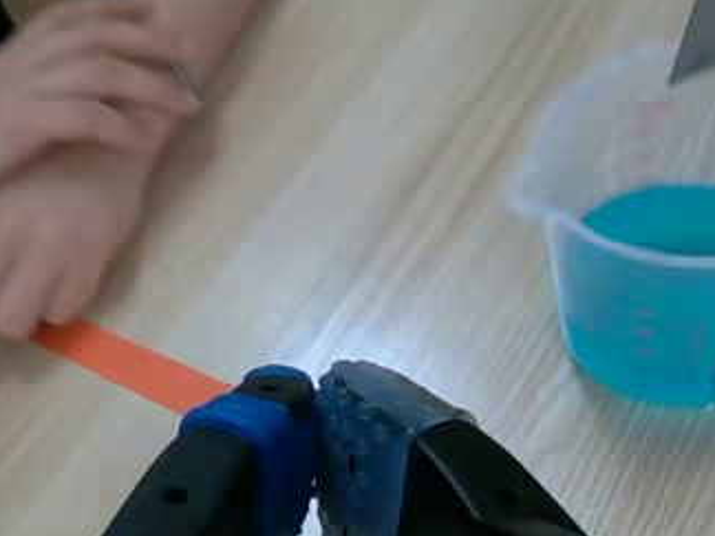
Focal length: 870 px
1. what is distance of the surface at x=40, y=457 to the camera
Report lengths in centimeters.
about 33.7 cm
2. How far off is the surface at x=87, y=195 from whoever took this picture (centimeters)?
about 38.8 cm
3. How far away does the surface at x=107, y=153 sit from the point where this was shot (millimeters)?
about 407 mm
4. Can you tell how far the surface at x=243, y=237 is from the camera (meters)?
about 0.401 m
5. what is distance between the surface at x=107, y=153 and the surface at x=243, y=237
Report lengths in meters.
about 0.077 m
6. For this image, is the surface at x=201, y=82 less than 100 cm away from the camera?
yes
